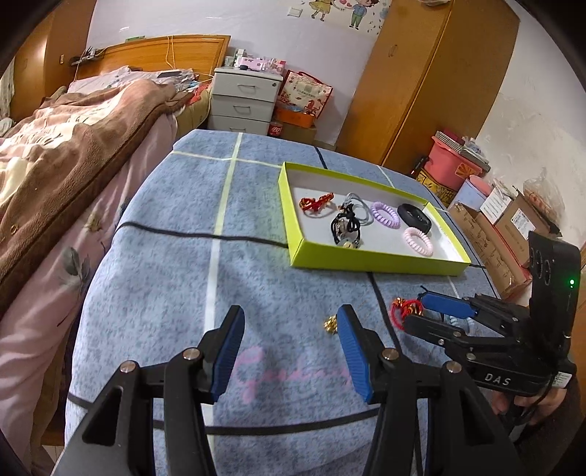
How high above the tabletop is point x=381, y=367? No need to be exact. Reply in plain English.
It's 8 cm up.
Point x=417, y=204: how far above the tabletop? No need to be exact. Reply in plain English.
It's 2 cm up.
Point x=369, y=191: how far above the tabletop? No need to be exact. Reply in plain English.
Its height is 2 cm.
